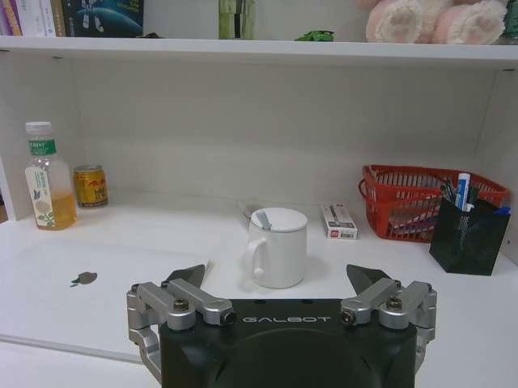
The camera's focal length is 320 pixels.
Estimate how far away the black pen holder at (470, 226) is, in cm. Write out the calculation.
Real span ≈ 12.7 cm
Edge pixels: (459, 272), (477, 200)
Span in pixels = sqrt((477 - 459)^2 + (272 - 200)^2) = 74 px
Depth = focal length * real span / span in pixels = 320 * 12.7 / 74 = 54.9 cm
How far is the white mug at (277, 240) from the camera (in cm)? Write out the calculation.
Real span ≈ 11.9 cm
Edge pixels: (272, 287), (281, 208)
Span in pixels = sqrt((281 - 272)^2 + (287 - 208)^2) = 80 px
Depth = focal length * real span / span in pixels = 320 * 11.9 / 80 = 47.6 cm
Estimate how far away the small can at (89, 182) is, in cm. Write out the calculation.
Real span ≈ 9.3 cm
Edge pixels: (87, 165), (93, 206)
Span in pixels = sqrt((93 - 87)^2 + (206 - 165)^2) = 41 px
Depth = focal length * real span / span in pixels = 320 * 9.3 / 41 = 72.6 cm
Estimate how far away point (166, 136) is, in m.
0.80
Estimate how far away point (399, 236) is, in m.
0.63
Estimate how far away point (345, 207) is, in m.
0.73
